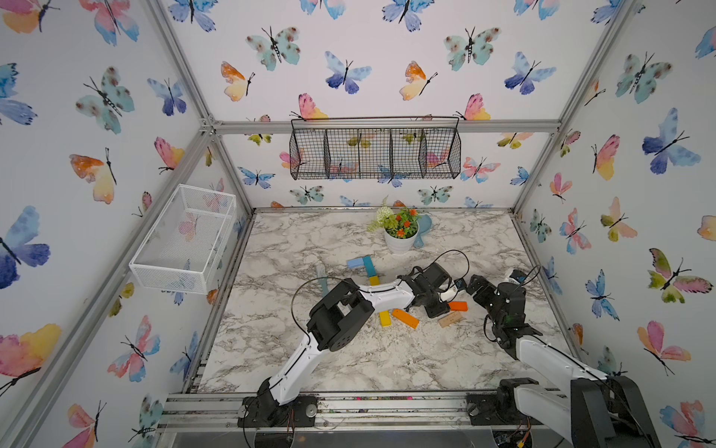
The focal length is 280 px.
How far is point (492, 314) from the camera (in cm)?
74.0
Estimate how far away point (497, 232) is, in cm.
116.5
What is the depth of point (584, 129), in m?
0.93
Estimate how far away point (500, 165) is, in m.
1.11
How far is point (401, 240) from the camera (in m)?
1.00
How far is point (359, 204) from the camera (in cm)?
127.7
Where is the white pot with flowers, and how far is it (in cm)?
(400, 227), 98.9 cm
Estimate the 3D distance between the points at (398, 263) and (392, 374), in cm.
38.7
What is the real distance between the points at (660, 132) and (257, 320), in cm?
118.8
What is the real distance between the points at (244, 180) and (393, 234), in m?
0.66
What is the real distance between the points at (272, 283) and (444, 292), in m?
0.60
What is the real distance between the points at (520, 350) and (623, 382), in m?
0.19
